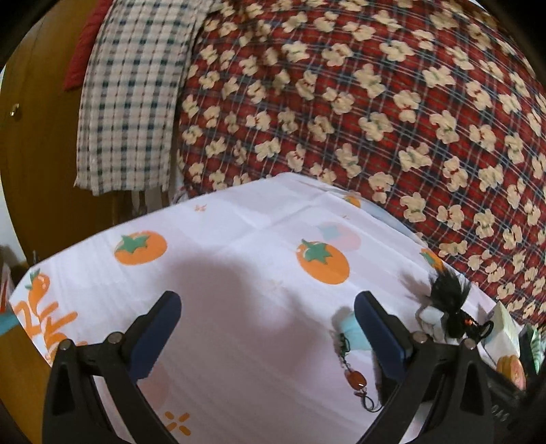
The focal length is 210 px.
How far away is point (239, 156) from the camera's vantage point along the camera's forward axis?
2.064 ft

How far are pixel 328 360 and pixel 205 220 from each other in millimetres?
223

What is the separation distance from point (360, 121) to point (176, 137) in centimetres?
62.9

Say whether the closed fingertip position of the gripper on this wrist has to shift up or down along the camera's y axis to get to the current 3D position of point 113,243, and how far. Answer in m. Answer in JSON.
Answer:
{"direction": "up", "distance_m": 0.024}

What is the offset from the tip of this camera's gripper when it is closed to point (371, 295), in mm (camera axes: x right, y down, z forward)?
(56, -2, -32)

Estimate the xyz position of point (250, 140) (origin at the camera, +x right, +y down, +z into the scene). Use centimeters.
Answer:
(-5.0, -28.4, 58.9)

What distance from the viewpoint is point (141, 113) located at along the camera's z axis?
0.546 metres

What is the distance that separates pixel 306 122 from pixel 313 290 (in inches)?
16.96

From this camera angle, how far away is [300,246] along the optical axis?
28.2 centimetres

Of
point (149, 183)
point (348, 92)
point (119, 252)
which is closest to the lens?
point (119, 252)

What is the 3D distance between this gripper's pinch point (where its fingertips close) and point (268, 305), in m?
0.068

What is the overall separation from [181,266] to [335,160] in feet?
1.422

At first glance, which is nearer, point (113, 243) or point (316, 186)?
point (113, 243)

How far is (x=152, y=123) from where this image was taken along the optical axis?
1.919 ft

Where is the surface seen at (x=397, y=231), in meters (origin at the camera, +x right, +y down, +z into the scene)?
(0.312, -0.005, 0.431)

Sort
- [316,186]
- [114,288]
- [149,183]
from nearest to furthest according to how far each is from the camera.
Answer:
1. [114,288]
2. [316,186]
3. [149,183]

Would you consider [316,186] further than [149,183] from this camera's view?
No

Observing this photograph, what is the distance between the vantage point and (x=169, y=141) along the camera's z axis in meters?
0.654

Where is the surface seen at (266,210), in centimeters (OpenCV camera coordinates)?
(-0.1, -3.7, 33.8)

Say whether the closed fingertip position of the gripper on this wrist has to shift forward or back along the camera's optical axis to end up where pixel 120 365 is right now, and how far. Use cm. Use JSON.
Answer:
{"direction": "back", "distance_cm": 8.3}

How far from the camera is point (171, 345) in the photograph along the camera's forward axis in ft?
0.430

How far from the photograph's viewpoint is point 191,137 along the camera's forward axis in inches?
25.67

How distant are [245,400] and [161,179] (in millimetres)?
816

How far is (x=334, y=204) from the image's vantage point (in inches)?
17.68

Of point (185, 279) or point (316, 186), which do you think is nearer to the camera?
point (185, 279)

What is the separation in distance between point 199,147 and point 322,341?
0.701m

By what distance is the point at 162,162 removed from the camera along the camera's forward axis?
0.695 meters
